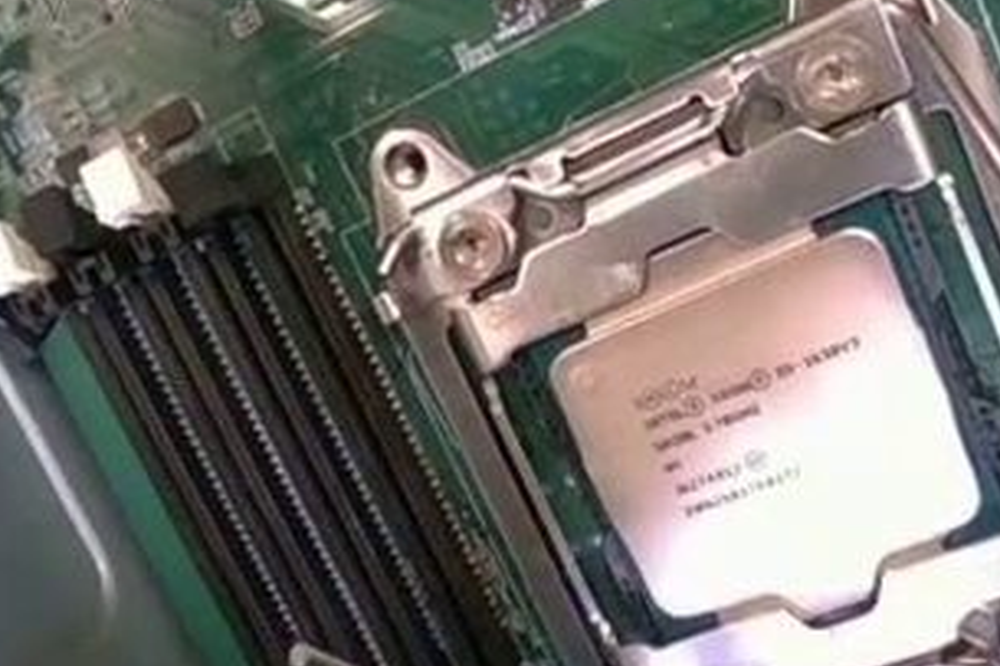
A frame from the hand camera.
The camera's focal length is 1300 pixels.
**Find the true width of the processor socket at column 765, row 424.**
4.3 cm

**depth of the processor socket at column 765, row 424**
15.6 cm

